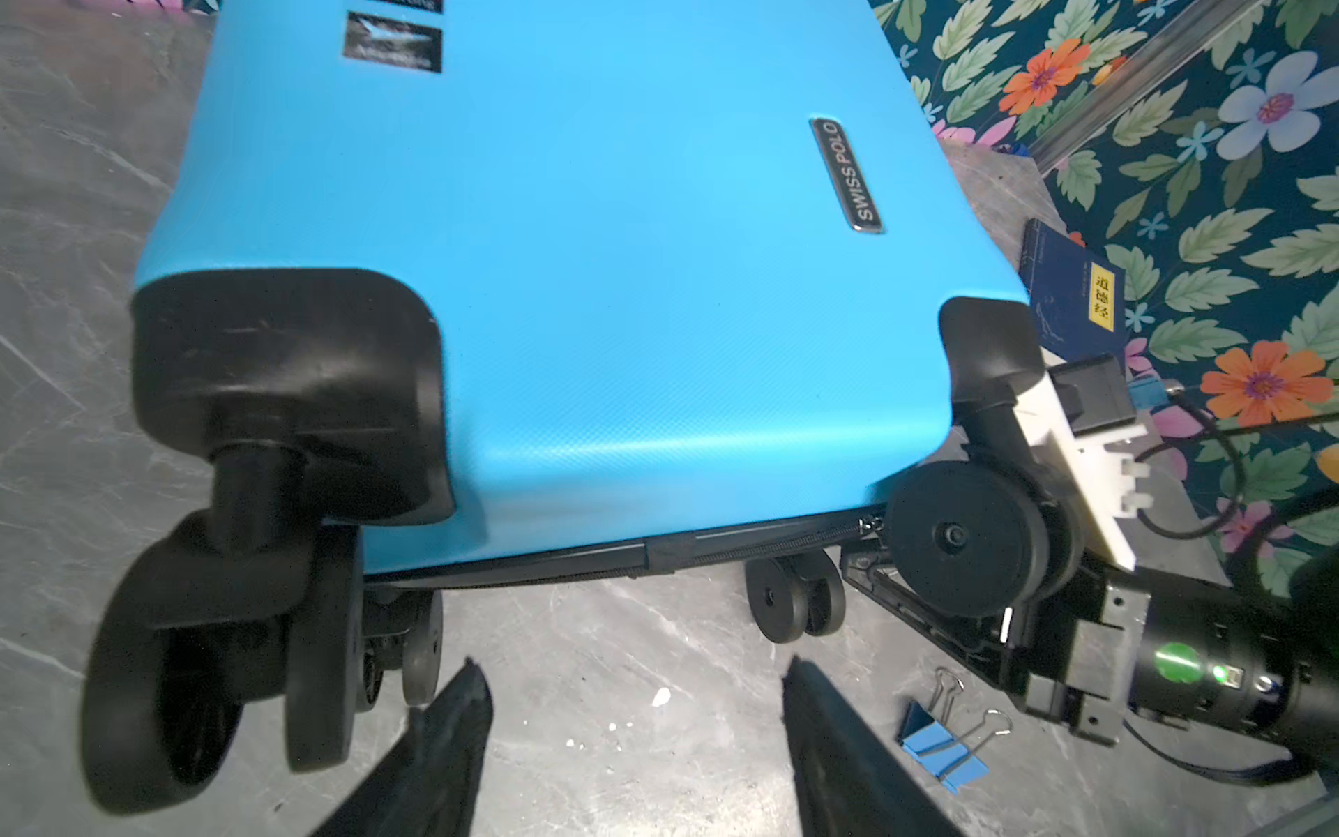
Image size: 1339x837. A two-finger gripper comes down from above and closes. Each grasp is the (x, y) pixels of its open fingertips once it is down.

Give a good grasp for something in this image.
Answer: [[898, 707], [971, 788]]

